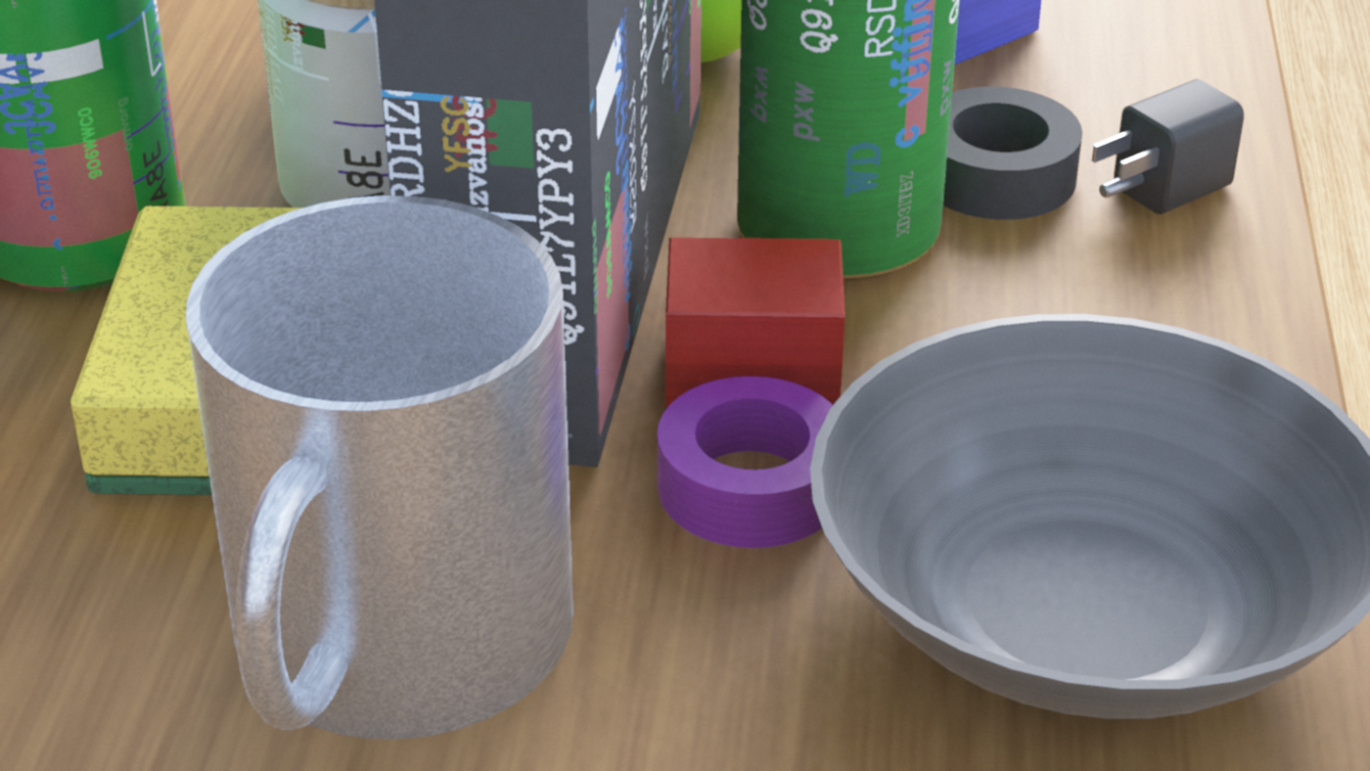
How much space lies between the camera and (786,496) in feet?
2.110

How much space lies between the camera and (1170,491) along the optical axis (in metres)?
0.657

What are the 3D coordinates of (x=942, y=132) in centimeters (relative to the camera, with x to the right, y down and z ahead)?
(8.0, -7.8, 73.8)

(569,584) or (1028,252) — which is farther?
(1028,252)

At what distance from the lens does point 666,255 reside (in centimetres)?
76.6

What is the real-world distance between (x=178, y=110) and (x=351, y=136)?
122 millimetres

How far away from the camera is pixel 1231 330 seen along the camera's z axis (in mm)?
734

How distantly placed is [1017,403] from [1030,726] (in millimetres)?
105

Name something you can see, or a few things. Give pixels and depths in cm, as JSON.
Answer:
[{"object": "block", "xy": [754, 312], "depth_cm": 67.8}]

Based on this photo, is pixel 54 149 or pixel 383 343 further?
pixel 54 149

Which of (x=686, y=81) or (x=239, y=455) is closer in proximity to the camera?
(x=239, y=455)

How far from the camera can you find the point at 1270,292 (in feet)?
2.463

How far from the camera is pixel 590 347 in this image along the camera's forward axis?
0.653 m

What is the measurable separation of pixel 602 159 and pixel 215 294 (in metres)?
0.114

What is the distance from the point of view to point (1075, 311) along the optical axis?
2.434ft

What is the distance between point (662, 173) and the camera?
0.755 meters

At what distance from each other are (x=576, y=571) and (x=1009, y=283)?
19.0 cm

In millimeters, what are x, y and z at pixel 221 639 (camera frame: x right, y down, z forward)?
(-121, 66, 622)
